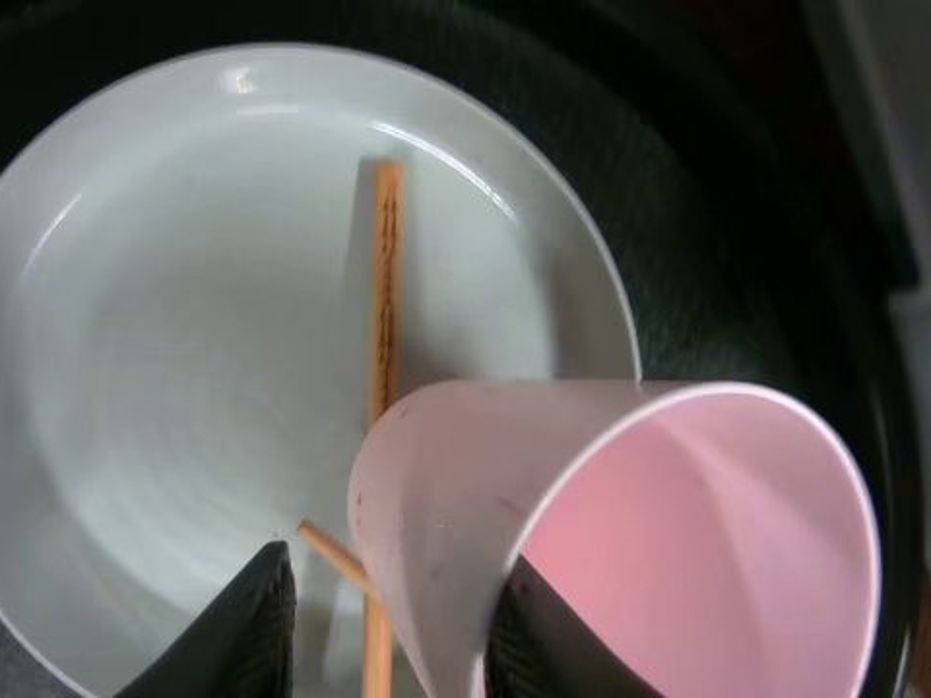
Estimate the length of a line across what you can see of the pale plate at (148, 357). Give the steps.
True size ≈ 18.6 cm
Edge pixels: (8, 627), (473, 101)
Apparent size = √((473 − 8)² + (627 − 101)²) = 702 px
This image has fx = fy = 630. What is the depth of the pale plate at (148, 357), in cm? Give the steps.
Distance = focal length × true size ÷ apparent size = 630 × 18.6 ÷ 702 = 16.7 cm
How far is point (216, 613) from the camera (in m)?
0.070
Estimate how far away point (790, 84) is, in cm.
17.7
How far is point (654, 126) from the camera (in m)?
0.177
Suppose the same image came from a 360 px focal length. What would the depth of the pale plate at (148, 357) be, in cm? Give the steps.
Distance = focal length × true size ÷ apparent size = 360 × 18.6 ÷ 702 = 9.5 cm
